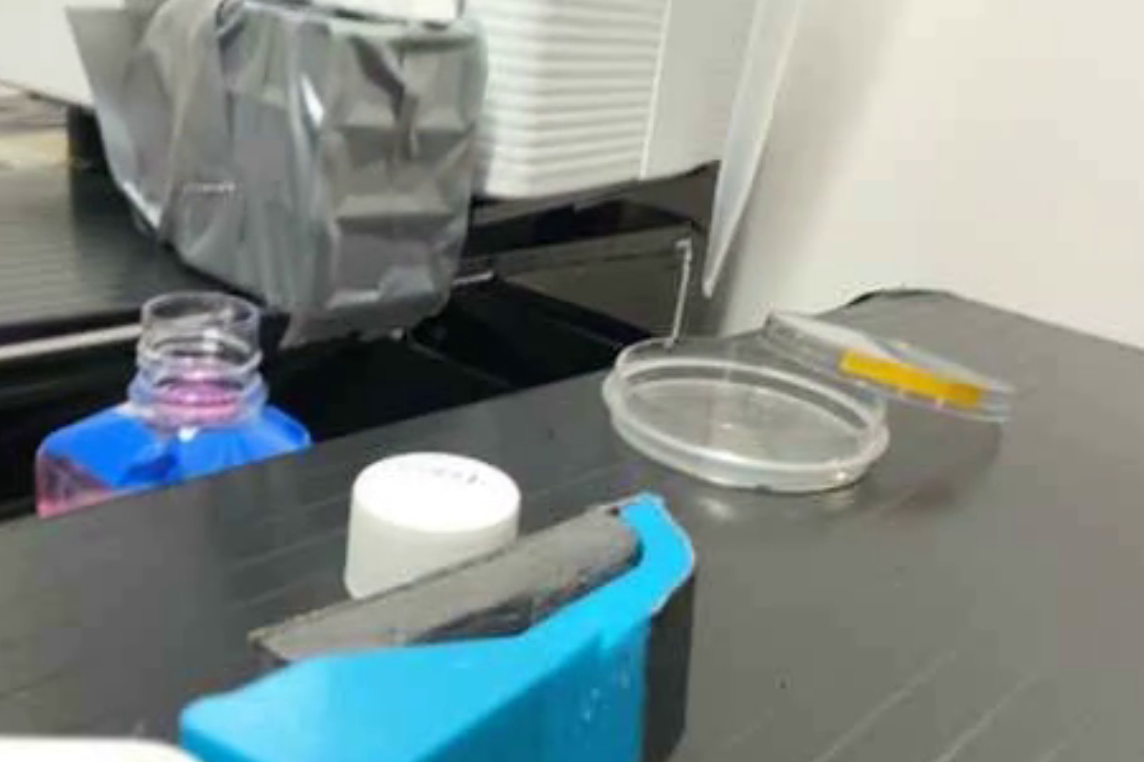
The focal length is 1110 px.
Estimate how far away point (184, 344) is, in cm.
32.8
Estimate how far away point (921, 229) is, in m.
0.726
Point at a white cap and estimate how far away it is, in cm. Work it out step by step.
Pixel: (430, 521)
Opposite edges: (345, 537), (515, 482)
Size in pixels = √((515 − 345)² + (537 − 482)²) = 179 px
Real size ≈ 4.1 cm
Distance = focal length × real size / size in pixels = 1110 × 4.1 / 179 = 25.4 cm
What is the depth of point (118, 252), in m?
0.492
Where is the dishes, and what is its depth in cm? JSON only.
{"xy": [746, 407], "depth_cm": 39.1}
